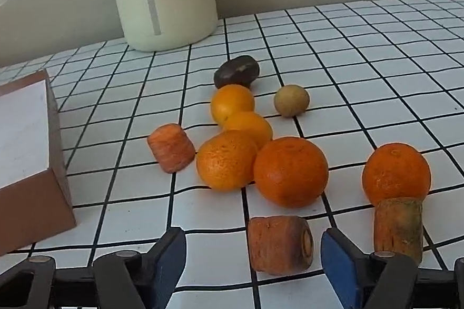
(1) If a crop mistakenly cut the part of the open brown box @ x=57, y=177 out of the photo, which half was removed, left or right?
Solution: Left
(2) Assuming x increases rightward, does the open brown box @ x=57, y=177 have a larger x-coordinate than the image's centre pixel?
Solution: No
